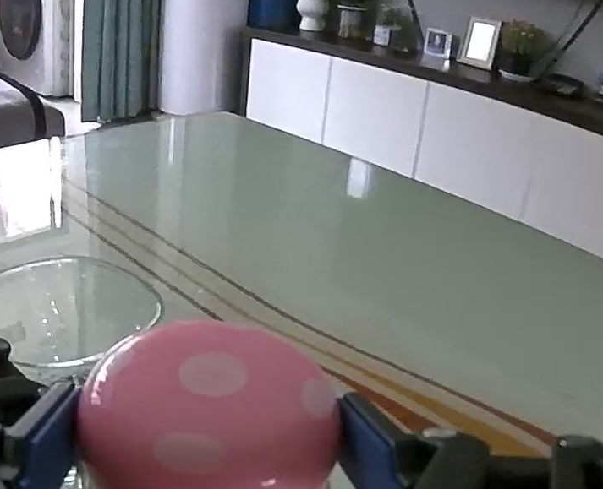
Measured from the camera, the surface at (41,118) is 1.4 m away.
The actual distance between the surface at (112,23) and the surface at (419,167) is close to 1.7 m.
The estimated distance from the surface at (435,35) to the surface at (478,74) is 0.4 m.
